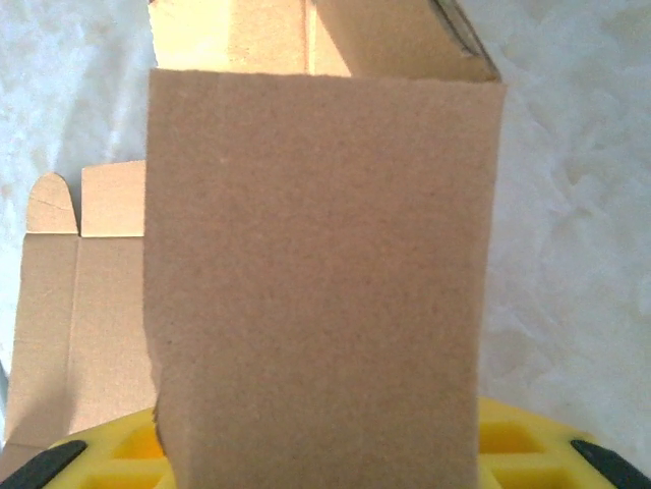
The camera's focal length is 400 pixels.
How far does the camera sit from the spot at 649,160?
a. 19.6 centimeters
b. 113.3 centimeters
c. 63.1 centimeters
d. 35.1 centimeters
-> a.
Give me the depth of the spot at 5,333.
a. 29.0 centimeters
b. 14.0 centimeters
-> a.
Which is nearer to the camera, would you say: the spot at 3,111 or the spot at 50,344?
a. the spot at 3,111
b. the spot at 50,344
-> b.
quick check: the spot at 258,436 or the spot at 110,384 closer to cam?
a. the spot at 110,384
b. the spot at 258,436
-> b.
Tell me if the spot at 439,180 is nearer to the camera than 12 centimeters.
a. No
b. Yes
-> b.
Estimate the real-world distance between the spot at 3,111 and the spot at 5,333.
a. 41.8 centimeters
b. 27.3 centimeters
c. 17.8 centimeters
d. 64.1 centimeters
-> c.
